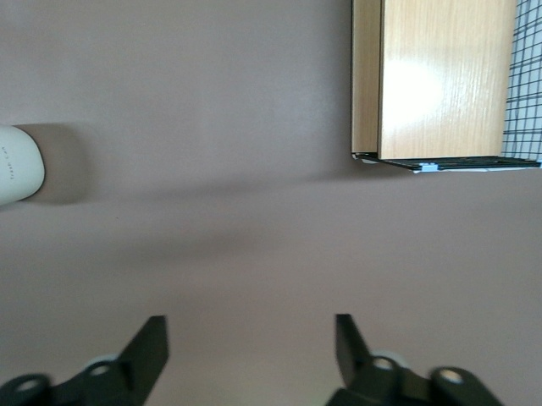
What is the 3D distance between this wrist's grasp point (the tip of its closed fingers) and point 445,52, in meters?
0.39

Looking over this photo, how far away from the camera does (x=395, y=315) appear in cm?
62.6

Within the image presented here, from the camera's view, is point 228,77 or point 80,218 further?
point 80,218

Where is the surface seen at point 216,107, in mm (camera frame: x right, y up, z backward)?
(-98, 161, -548)

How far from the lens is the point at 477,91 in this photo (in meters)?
0.40

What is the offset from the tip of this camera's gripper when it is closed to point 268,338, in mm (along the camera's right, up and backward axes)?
(-3, -210, -477)

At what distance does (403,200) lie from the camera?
58.2 cm

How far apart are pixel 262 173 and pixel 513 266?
0.50m

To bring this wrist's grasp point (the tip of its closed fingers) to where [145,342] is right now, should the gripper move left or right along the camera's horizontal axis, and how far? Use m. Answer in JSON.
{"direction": "left", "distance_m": 0.038}

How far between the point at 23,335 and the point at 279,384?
507mm

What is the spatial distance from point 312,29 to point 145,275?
0.52 metres

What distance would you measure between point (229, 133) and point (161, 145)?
0.12 meters

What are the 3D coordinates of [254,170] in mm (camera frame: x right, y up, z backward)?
(-35, 58, -569)

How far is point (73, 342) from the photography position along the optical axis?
2.057 ft

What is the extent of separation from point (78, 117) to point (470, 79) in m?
0.59

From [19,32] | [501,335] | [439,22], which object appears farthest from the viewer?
[501,335]

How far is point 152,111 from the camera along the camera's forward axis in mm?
548

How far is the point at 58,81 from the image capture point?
53.6cm

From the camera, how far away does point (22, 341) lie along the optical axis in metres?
0.62

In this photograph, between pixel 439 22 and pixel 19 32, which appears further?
pixel 19 32

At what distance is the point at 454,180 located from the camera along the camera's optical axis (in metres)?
0.58

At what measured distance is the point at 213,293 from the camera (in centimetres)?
61.2

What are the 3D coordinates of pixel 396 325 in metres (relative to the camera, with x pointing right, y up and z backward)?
(0.237, -0.237, -0.630)

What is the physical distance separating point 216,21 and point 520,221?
639 mm

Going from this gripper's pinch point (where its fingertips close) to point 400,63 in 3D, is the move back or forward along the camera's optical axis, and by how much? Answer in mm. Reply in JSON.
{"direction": "forward", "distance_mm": 233}

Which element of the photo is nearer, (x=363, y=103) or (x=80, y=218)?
(x=363, y=103)

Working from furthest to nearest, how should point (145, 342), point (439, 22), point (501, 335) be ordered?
1. point (501, 335)
2. point (439, 22)
3. point (145, 342)
